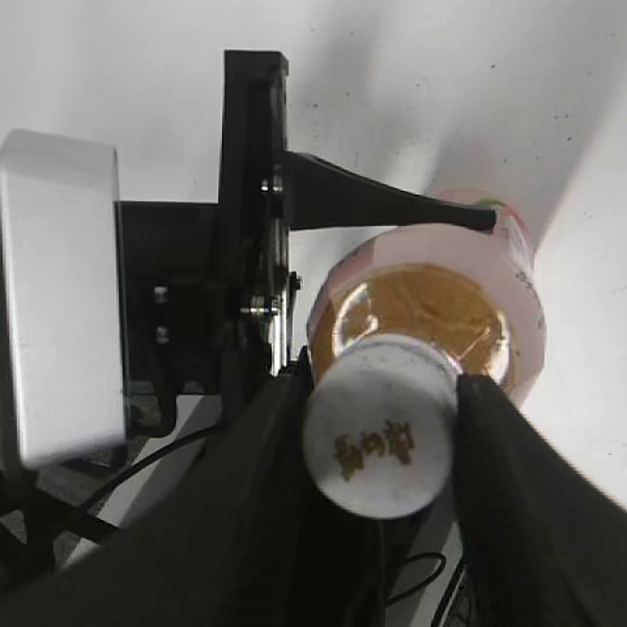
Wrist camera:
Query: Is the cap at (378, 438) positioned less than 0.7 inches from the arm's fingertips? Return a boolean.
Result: True
